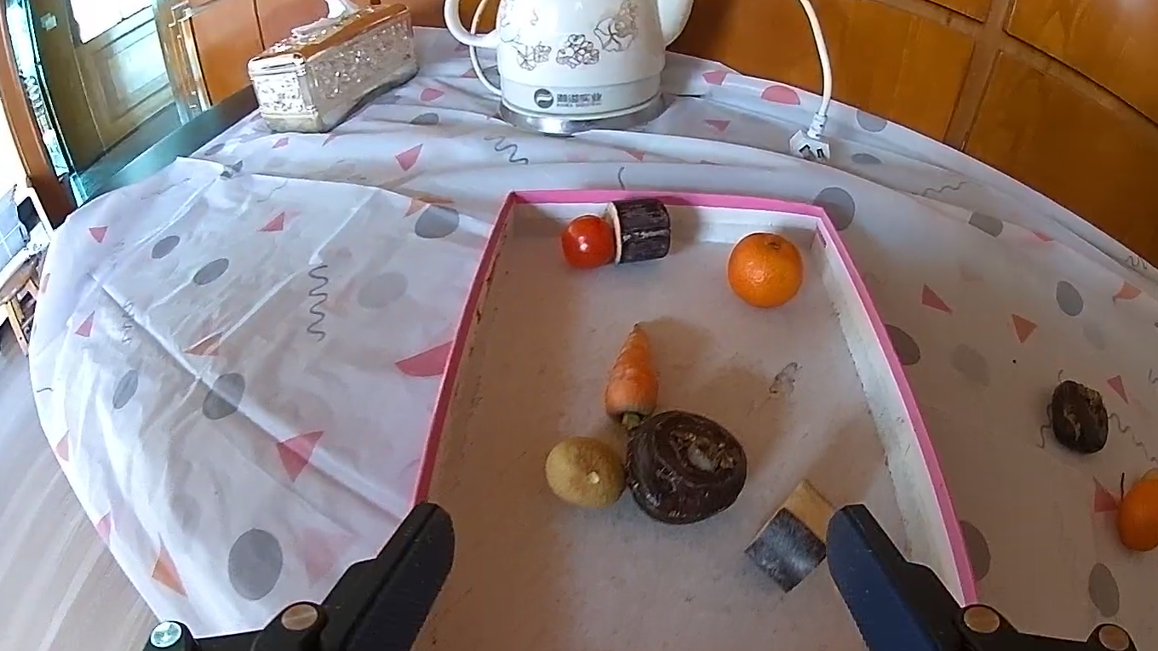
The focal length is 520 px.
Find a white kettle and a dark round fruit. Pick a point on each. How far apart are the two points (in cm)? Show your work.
White kettle: pixel (583, 32), depth ≈ 34.9 cm
Dark round fruit: pixel (683, 470), depth ≈ 18.1 cm
Offset across the image ≈ 30.1 cm
Depth offset = 34.9 − 18.1 = 16.8 cm
Total distance = √(offset across the image² + depth offset²) = √(30.1² + 16.8²) = 34.5 cm
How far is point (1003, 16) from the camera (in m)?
0.316
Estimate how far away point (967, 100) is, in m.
0.389
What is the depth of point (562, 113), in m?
0.404
